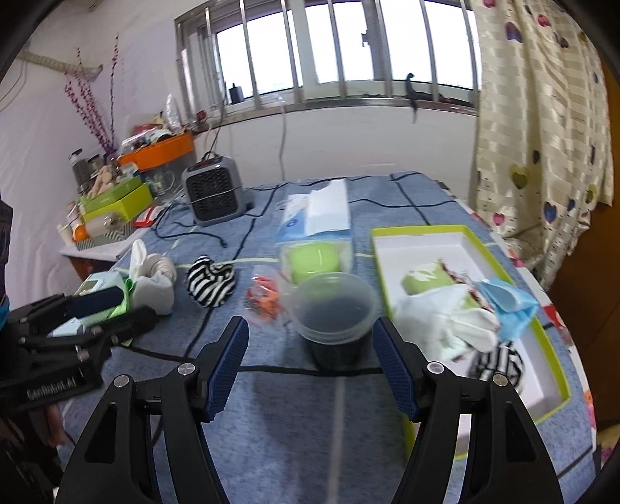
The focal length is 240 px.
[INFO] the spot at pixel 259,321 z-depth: 23 cm
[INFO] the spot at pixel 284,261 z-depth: 27 cm
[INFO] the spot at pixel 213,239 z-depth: 41 cm
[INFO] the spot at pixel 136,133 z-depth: 62 cm
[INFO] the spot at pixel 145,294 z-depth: 24 cm
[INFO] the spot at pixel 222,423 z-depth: 15 cm
